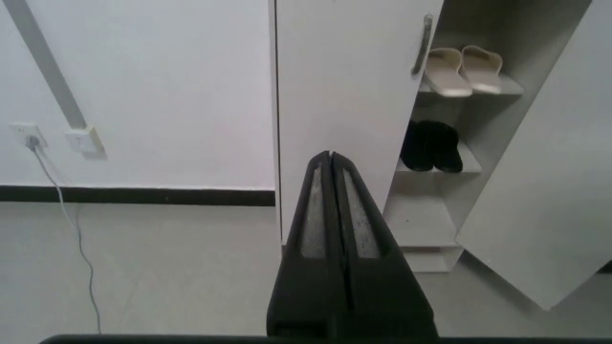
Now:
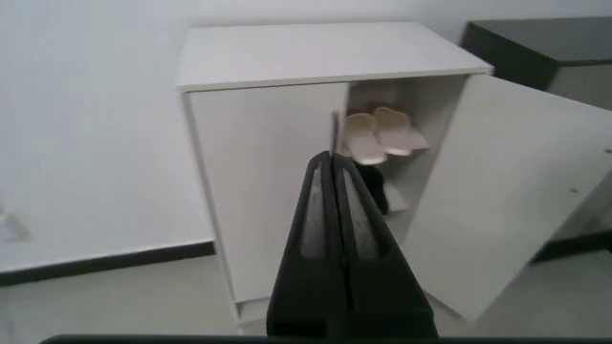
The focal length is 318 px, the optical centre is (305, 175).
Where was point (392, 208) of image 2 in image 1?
[465, 169]
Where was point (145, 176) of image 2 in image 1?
[215, 107]
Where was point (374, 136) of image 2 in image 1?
[459, 73]
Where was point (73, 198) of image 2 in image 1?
[148, 121]
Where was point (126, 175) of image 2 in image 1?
[198, 103]
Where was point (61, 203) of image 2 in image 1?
[138, 124]
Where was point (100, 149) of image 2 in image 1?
[180, 71]
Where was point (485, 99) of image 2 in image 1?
out of view
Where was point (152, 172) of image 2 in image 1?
[222, 103]
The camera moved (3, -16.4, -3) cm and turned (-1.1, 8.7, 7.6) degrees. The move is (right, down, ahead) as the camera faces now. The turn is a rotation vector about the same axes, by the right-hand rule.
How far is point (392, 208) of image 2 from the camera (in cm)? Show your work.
Match in image 1: (465, 169)
Lens distortion: small
Corrected for the turn = (465, 169) rotated by (1.1, -8.7, -7.6) degrees = (406, 147)
Parallax in y = 147 - 208 = -61 px
Pixels from centre = 147 - 175 = -28 px
Depth = (focal length × move down - pixels from centre × move ahead) / parallax = (318 × (-16.4) - (-28) × (-3)) / (-61) = (-5215.2 - 84) / (-61) = -5299.2 / (-61) = 86.9 cm
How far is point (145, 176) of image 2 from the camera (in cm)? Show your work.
Match in image 1: (215, 107)
Lens distortion: small
Corrected for the turn = (215, 107) rotated by (1.1, -8.7, -7.6) degrees = (150, 113)
Parallax in y = 113 - 176 = -63 px
Pixels from centre = 113 - 175 = -62 px
Depth = (focal length × move down - pixels from centre × move ahead) / parallax = (318 × (-16.4) - (-62) × (-3)) / (-63) = (-5215.2 - 186) / (-63) = -5401.2 / (-63) = 85.7 cm
